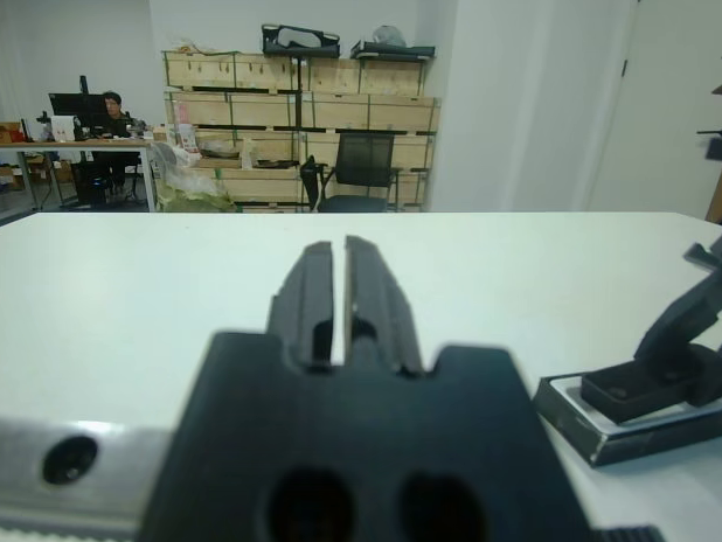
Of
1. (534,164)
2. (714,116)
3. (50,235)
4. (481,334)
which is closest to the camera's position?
(481,334)

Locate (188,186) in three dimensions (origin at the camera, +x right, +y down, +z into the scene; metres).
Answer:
(-0.979, -0.482, 1.912)

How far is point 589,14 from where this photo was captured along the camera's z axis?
7.582 feet

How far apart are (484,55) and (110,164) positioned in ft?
9.864

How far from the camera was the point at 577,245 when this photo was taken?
55.7cm

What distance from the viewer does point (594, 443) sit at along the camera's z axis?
0.604 ft

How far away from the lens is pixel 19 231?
504mm

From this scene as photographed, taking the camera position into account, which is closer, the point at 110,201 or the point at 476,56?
the point at 476,56

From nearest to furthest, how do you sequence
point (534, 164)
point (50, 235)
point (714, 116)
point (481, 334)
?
point (481, 334) → point (50, 235) → point (714, 116) → point (534, 164)

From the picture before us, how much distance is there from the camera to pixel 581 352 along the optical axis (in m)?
0.288

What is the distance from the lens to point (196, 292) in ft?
1.145

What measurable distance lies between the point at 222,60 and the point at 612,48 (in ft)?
8.668

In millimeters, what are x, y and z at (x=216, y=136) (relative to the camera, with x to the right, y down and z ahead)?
(-963, -901, 2259)

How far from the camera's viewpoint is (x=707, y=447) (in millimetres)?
198

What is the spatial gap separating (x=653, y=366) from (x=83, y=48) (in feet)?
14.023

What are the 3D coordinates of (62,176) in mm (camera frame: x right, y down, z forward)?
(-2708, -857, 2960)

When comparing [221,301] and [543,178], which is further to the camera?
[543,178]

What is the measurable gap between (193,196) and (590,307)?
6.521 ft

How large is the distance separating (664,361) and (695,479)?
0.063 m

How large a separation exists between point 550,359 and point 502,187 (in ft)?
8.597

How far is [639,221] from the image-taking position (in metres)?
0.734

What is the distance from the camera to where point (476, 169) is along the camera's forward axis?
2.553 meters

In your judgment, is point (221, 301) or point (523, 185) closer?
point (221, 301)
